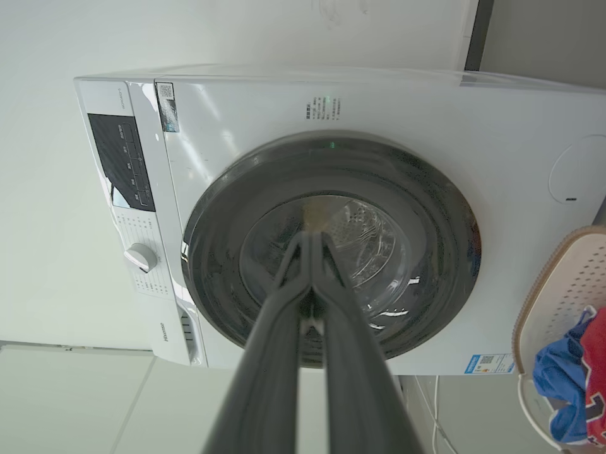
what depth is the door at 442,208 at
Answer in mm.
Close to 443 mm.

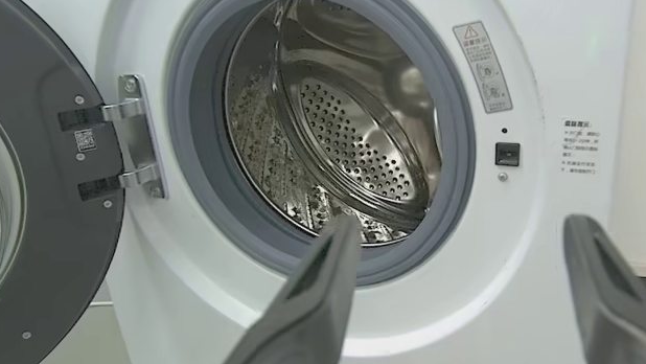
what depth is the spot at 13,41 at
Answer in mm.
Close to 541 mm.

